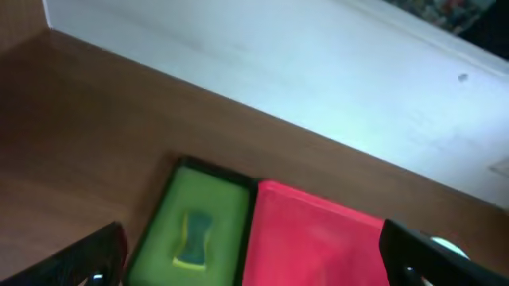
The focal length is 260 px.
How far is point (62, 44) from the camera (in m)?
0.68
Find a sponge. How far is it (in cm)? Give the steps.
Pixel: (189, 257)
Opposite edges: (188, 268), (196, 211)
Size in pixels = sqrt((196 - 188)^2 + (268 - 211)^2) = 58 px
Actual size ≈ 10.5 cm
Distance = focal length * actual size / size in pixels = 260 * 10.5 / 58 = 47.1 cm
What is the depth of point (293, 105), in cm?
76.7
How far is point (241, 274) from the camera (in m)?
0.46
